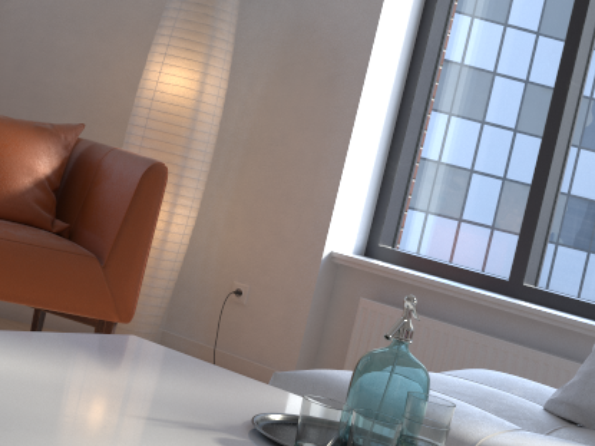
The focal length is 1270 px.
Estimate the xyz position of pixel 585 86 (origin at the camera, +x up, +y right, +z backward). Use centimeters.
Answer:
(54, 112, -505)

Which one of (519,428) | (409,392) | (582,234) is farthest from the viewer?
(582,234)

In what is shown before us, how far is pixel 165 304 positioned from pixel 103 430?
3139 millimetres

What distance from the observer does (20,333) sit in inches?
93.7

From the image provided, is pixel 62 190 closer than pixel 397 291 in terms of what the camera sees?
Yes

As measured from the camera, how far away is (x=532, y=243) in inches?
196

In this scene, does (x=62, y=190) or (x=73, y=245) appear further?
(x=62, y=190)

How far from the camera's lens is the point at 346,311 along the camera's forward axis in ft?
16.8

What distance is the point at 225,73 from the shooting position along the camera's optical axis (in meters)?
4.88

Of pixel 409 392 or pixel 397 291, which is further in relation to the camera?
pixel 397 291

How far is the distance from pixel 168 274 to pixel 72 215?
56cm

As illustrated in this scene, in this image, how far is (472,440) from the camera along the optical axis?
9.09 feet

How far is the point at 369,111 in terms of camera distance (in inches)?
200

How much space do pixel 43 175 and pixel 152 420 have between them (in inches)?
97.6

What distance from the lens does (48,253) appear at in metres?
3.98

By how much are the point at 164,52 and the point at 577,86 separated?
5.27ft

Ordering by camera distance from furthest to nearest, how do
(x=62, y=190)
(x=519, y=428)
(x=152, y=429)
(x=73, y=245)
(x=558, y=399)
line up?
(x=62, y=190) > (x=73, y=245) > (x=558, y=399) > (x=519, y=428) > (x=152, y=429)

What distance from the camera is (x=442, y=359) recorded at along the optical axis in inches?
189

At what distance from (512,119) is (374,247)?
0.76 m

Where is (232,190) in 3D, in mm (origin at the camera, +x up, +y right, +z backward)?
(137, -267, -5264)

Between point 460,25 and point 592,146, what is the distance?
2.50 ft

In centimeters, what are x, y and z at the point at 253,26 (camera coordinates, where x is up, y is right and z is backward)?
(82, -18, -529)

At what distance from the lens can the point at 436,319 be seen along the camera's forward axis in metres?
4.89
